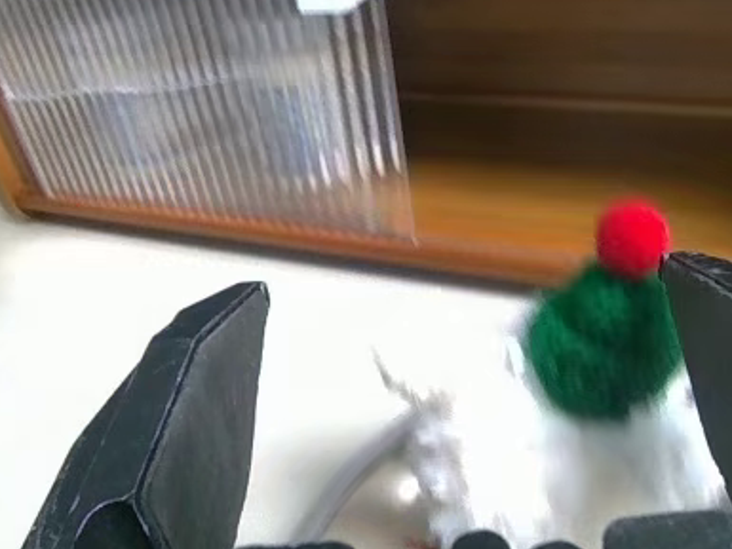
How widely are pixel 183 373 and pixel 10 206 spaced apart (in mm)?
361

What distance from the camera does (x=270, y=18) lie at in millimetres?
306

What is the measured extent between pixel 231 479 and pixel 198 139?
0.290 metres

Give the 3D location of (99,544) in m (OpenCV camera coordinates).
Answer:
(-0.023, 0.024, 0.066)

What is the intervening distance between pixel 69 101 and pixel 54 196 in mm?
57

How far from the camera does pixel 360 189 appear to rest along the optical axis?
341mm

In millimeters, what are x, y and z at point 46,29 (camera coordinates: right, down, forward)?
(-156, -120, 354)

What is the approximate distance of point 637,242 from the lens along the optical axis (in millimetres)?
133

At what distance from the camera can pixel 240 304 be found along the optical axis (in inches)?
3.90

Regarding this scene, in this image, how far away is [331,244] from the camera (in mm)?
331

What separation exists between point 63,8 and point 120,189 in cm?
9.6

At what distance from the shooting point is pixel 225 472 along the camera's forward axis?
0.088m

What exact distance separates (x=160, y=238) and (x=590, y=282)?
0.253m

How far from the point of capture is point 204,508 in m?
0.080

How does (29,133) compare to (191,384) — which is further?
(29,133)

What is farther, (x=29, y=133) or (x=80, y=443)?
(x=29, y=133)

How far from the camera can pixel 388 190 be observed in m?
0.336

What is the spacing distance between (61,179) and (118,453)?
14.71 inches

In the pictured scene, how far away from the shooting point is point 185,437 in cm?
7.7

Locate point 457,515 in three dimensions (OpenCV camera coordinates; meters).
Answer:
(0.018, 0.047, 0.145)
